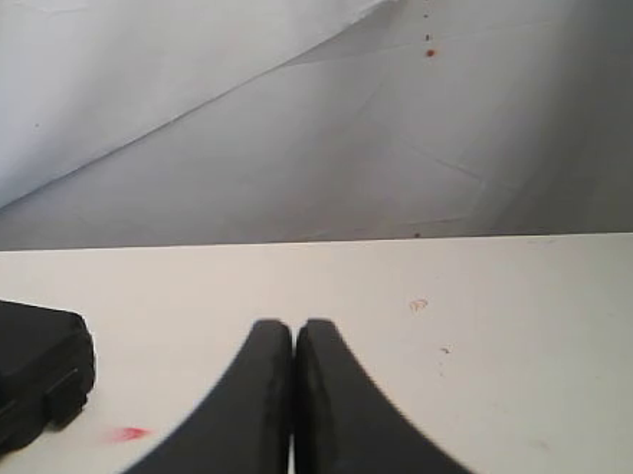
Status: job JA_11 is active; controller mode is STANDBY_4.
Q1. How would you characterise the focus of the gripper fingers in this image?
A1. The gripper fingers appear blurred and out of focus.

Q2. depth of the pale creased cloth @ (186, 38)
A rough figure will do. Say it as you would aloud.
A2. Eight hundred sixty-one millimetres.

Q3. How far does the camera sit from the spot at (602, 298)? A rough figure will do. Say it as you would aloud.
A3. Five hundred eighty-eight millimetres.

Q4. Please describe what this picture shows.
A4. The picture shows a mostly bare, pale flat surface with a few small marks, a black object at the left edge, dark gripper fingers at the bottom, and a greyish-white creased sheet in the background.

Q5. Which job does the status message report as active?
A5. JA_11

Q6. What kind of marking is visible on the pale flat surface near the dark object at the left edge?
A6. There is a reddish smear on the surface.

